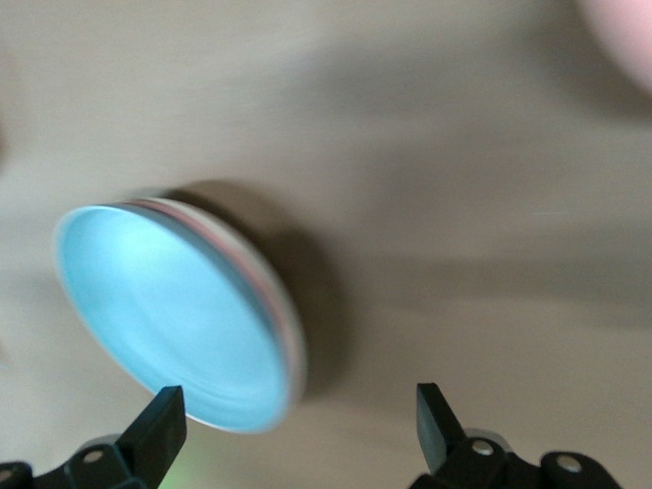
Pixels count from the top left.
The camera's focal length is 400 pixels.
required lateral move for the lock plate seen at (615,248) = Not in this picture.
blue plate pixel = (167,317)
